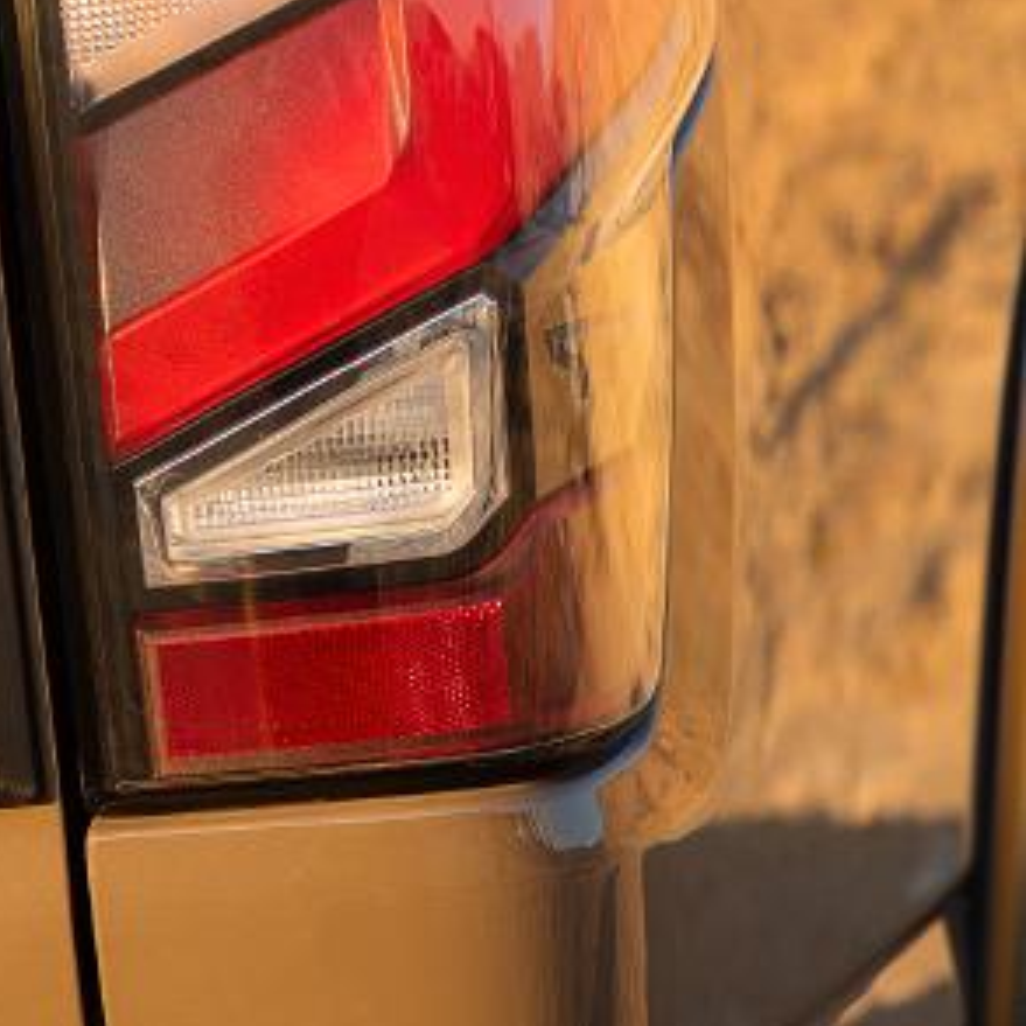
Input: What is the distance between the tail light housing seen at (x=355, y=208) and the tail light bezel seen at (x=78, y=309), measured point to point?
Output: 0.11m
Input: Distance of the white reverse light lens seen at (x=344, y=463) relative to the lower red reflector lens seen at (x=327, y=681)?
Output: 0.09m
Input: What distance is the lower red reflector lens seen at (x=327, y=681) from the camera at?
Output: 1.59m
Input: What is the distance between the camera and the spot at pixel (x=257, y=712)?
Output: 1.59m
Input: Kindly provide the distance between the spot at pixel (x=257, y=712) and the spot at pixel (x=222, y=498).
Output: 0.09m
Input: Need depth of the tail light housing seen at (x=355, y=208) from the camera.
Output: 1.56m
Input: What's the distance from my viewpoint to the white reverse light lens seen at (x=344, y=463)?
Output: 1.57m
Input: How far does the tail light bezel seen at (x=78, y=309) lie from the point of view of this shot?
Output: 1.57m
